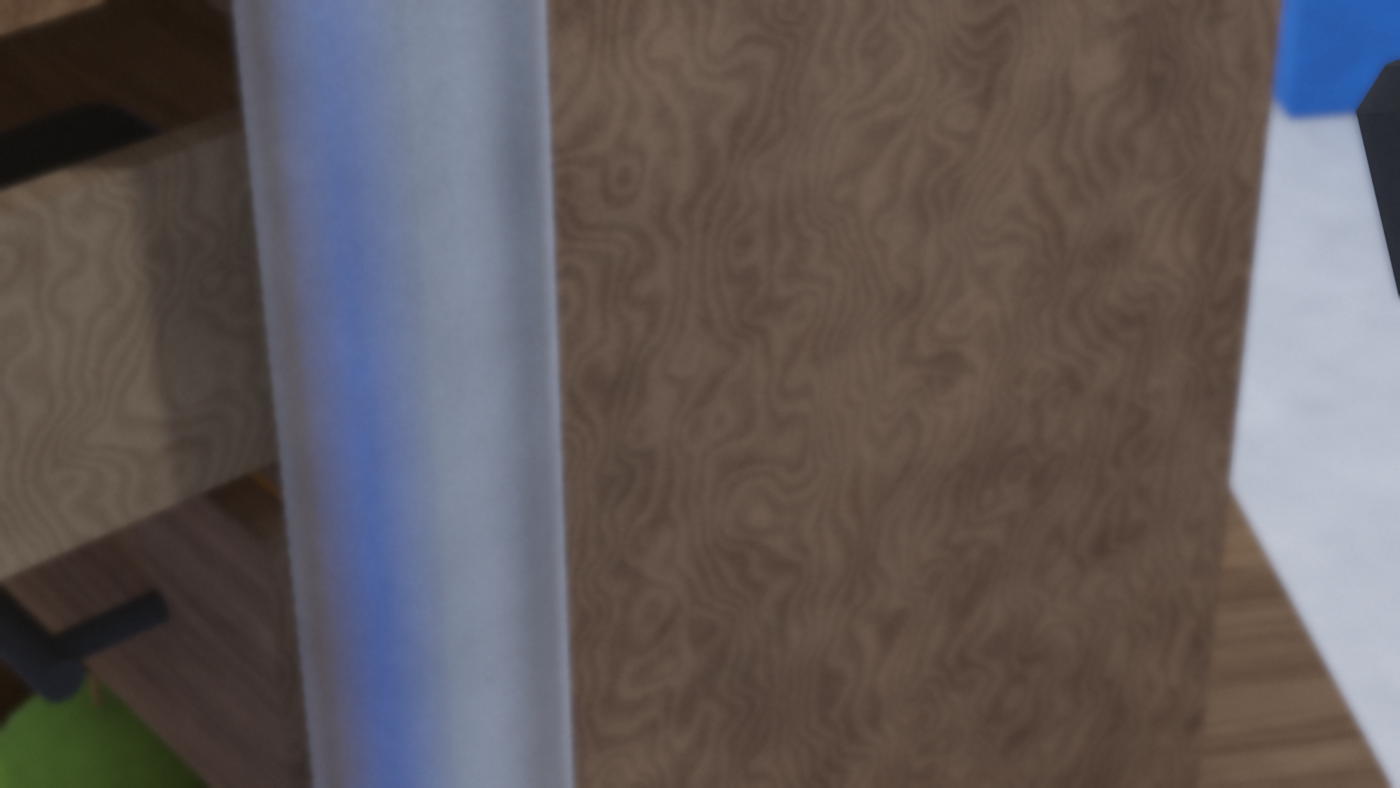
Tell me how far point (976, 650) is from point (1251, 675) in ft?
0.624

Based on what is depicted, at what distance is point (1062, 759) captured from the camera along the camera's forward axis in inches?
30.34

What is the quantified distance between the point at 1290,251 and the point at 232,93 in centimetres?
172.1

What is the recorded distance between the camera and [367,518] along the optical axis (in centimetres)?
45.6

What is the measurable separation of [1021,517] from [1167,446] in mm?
53

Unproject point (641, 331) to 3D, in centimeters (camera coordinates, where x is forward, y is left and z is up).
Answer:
(59.2, 1.2, 1.3)

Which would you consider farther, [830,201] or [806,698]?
[806,698]

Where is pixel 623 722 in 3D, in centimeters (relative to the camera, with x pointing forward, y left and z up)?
(64.3, 1.7, -7.4)

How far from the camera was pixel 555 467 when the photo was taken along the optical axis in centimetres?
47.3

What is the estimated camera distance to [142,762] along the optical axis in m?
0.738

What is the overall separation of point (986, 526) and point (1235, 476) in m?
1.387

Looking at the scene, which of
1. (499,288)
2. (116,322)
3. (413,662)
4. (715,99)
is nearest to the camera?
(499,288)

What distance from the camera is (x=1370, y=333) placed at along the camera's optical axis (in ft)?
7.256

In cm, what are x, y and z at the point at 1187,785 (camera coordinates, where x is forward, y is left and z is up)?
(82.1, -14.0, -11.3)

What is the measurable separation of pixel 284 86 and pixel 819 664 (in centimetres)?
30.1

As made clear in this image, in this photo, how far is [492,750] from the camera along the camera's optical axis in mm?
487

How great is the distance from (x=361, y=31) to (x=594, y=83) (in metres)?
0.150

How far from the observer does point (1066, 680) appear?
2.478ft

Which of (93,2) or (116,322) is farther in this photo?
(116,322)

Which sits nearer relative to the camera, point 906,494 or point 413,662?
point 413,662

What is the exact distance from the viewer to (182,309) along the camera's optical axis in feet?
1.783

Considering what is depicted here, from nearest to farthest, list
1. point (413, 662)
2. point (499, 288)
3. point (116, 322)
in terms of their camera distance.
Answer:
1. point (499, 288)
2. point (413, 662)
3. point (116, 322)

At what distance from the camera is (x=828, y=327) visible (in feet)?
2.068
